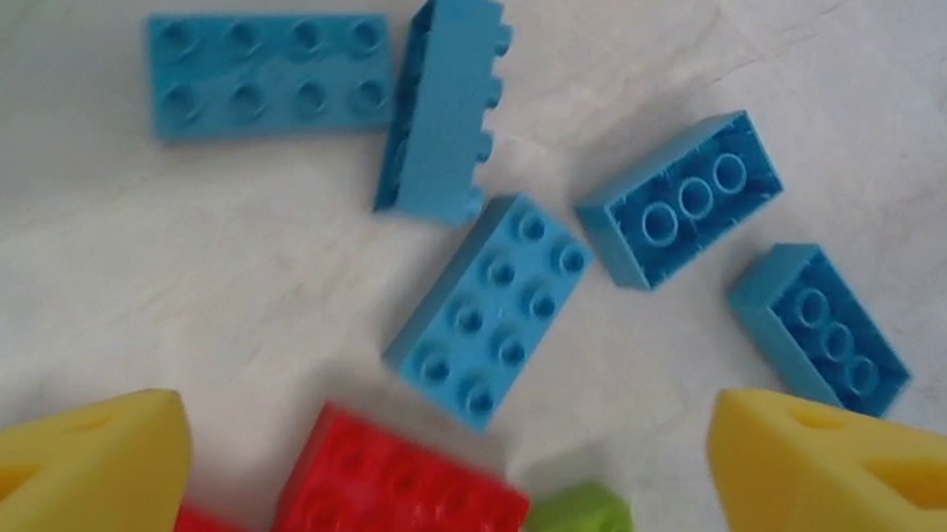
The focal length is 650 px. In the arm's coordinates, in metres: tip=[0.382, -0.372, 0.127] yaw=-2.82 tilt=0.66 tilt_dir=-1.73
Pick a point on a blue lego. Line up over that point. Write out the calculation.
Blue lego: at (464, 346)
Where the gripper would land: (328, 340)
Offset right in the image: about 0.034 m
Offset up in the image: about -0.001 m
Image right, in the arm's axes = (cos(yaw), sin(yaw)) = (cos(-2.82), sin(-2.82)) = (-0.949, -0.316)
Image up, in the arm's axes = (-sin(yaw), cos(yaw)) = (0.316, -0.949)
Move = offset right * image right + offset up * image up = 0.034 * (-0.949, -0.316) + (-0.001) * (0.316, -0.949) = (-0.033, -0.010) m
Target = tip + move = (0.382, -0.372) + (-0.033, -0.010) = (0.349, -0.382) m
Distance to move = sqrt((-0.033)^2 + (-0.010)^2) = 0.034 m
Lined up before the move (within 0.02 m)? 0.034 >= 0.02, so no
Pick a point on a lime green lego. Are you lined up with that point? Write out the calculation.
Lime green lego: at (580, 529)
Where the gripper would land: (328, 340)
Offset right in the image: about 0.072 m
Offset up in the image: about -0.057 m
Image right, in the arm's axes = (cos(yaw), sin(yaw)) = (cos(-2.82), sin(-2.82)) = (-0.949, -0.316)
Image up, in the arm's axes = (-sin(yaw), cos(yaw)) = (0.316, -0.949)
Move = offset right * image right + offset up * image up = 0.072 * (-0.949, -0.316) + (-0.057) * (0.316, -0.949) = (-0.086, 0.031) m
Target = tip + move = (0.382, -0.372) + (-0.086, 0.031) = (0.296, -0.341) m
Distance to move = sqrt((-0.086)^2 + 0.031^2) = 0.091 m
Lined up (within 0.02 m)? 0.091 >= 0.02, so no
